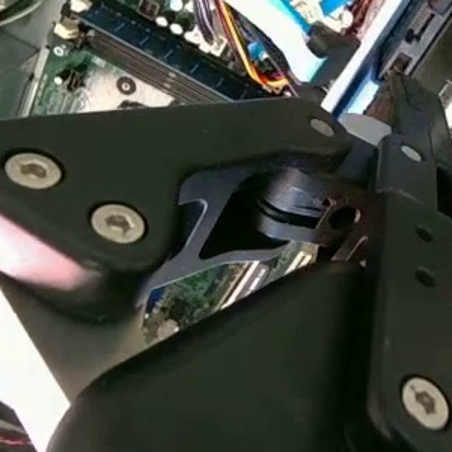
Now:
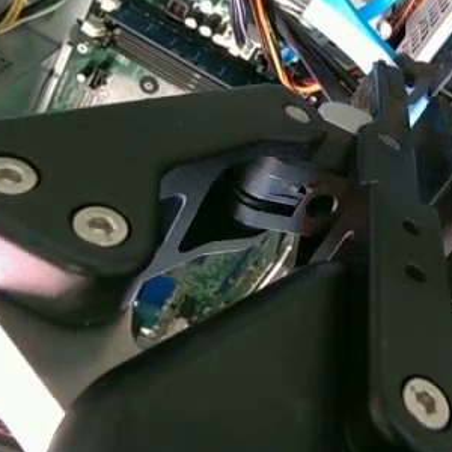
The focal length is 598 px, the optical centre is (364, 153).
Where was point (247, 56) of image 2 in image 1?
[218, 52]
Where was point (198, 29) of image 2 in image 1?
[169, 27]
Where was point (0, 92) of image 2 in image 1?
out of view
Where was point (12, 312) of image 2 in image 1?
on the gripper
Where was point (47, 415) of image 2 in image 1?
on the gripper
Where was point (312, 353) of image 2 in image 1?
on the gripper
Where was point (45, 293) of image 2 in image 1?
on the gripper
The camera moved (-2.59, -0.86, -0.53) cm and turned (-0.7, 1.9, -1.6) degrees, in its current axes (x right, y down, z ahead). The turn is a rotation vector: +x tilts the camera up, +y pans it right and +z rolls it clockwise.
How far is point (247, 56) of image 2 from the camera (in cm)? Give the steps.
Same point in image 1: (218, 52)
Lens distortion: small
Without the rotation = (218, 52) rotated by (0.7, -1.9, 1.6) degrees = (199, 39)
Parallax in x = 199 - 247 = -48 px
Pixels from centre = 199 - 364 = -165 px
Depth = (focal length * move right - pixels from centre * move ahead) / parallax = (598 * (-2.59) - (-165) * (-0.53)) / (-48) = (-1548.82 - 87.45) / (-48) = -1636.27 / (-48) = 34.1 cm
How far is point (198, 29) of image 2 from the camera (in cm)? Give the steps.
Same point in image 1: (169, 27)
Lens distortion: small
Without the rotation = (169, 27) rotated by (0.7, -1.9, 1.6) degrees = (150, 12)
Parallax in x = 150 - 198 = -48 px
Pixels from centre = 150 - 364 = -214 px
Depth = (focal length * move right - pixels from centre * move ahead) / parallax = (598 * (-2.59) - (-214) * (-0.53)) / (-48) = (-1548.82 - 113.42) / (-48) = -1662.24 / (-48) = 34.6 cm
